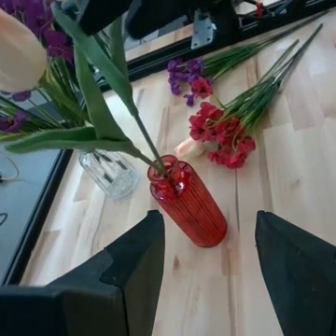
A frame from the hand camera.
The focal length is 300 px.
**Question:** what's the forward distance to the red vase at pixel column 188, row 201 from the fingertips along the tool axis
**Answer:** Roughly 188 millimetres

